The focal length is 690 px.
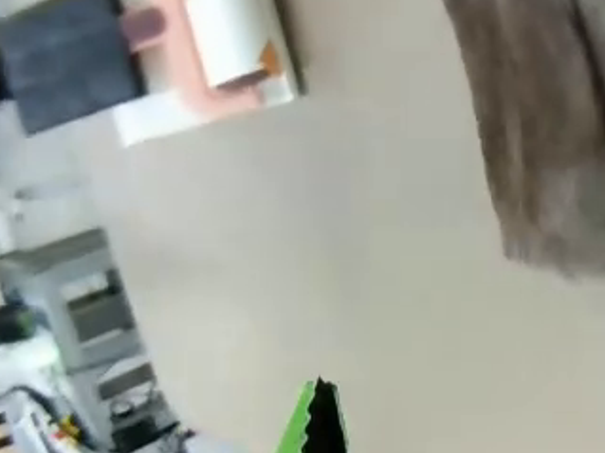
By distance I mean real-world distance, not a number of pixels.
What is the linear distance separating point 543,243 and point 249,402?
42.1 cm

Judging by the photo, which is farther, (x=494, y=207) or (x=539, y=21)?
(x=494, y=207)

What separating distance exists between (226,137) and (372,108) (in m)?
0.169

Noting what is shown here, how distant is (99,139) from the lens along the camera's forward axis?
0.745 metres

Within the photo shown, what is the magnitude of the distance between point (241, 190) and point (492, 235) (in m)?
0.235

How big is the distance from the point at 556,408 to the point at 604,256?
0.112 meters

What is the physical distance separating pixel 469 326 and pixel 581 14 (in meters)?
0.190

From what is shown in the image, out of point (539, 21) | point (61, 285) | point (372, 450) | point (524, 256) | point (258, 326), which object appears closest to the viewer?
point (539, 21)

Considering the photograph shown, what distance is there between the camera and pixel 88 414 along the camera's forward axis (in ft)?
6.522

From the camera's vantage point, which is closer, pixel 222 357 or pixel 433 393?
pixel 433 393

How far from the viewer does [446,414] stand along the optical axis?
415 mm

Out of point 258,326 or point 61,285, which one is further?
point 61,285

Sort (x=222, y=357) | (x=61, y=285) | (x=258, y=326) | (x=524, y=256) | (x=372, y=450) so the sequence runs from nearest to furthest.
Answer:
(x=524, y=256)
(x=372, y=450)
(x=258, y=326)
(x=222, y=357)
(x=61, y=285)

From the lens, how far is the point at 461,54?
1.004 ft

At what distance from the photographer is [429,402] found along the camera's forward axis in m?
0.424

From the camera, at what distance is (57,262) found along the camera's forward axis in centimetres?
216.8

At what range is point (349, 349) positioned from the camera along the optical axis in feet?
1.564

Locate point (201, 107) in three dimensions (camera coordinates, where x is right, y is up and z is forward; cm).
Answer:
(-6.1, 7.0, 40.7)

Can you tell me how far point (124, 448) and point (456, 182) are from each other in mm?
1946

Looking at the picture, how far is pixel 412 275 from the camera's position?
0.400 m

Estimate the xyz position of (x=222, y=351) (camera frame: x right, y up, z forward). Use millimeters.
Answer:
(-77, -119, 653)

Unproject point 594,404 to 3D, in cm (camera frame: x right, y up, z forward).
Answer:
(14.4, -9.1, 31.8)

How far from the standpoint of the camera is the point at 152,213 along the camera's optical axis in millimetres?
682
